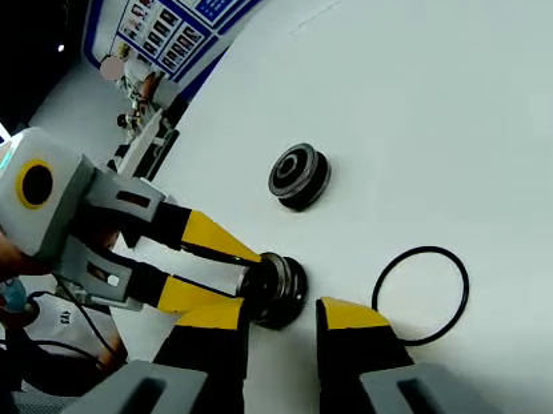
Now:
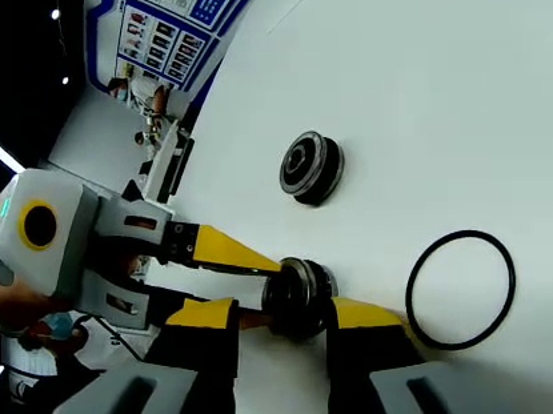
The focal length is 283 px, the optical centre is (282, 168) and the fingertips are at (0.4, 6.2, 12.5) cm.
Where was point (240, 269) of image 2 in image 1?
[223, 256]
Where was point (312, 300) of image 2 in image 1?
[286, 292]
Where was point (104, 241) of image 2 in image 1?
[94, 211]
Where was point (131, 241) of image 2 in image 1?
[121, 215]
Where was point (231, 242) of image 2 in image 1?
[219, 230]
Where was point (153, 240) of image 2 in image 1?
[144, 217]
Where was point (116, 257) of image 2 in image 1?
[99, 229]
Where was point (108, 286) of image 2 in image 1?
[90, 255]
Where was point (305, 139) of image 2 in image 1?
[298, 149]
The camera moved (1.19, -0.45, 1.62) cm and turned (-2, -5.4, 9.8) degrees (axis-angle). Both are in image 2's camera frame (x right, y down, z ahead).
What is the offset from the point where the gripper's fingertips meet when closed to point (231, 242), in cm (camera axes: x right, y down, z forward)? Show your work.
In image 1: (219, 230)
Lens distortion: small
Corrected for the turn = (219, 230) rotated by (2, 5.4, -9.8) degrees = (257, 226)
Disparity in x = 257 - 231 = 26 px
Pixels from centre = 257 - 282 = -25 px
Depth = (focal length · move right - pixels from centre · move ahead) / disparity = (283 · 1.19 - (-25) · 1.62) / 26 = (336.77 - (-40.5)) / 26 = 377.27 / 26 = 14.5 cm
Right of the camera ≈ -2.7 cm
Down from the camera ≈ 4.0 cm
Offset = (right, down, depth) - fingertips = (-2.7, 4.0, 14.5) - (0.4, 6.2, 12.5) = (-3.1, -2.2, 2.0) cm
Is that point where the fingertips would close? no
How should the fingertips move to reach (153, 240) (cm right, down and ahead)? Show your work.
In image 1: (144, 217)
Lens distortion: significant, but it mostly cancels in the depth
Corrected for the turn = (144, 217) rotated by (2, 5.4, -9.8) degrees = (185, 225)
Disparity in x = 185 - 153 = 32 px
Pixels from centre = 185 - 282 = -97 px
Depth = (focal length · move right - pixels from centre · move ahead) / disparity = (283 · 1.19 - (-97) · 1.62) / 32 = (336.77 - (-157.14)) / 32 = 493.91 / 32 = 15.4 cm
Right of the camera ≈ -7.7 cm
Down from the camera ≈ 4.3 cm
Offset = (right, down, depth) - fingertips = (-7.7, 4.3, 15.4) - (0.4, 6.2, 12.5) = (-8.1, -1.9, 2.9) cm
Is that point where the fingertips would close? no
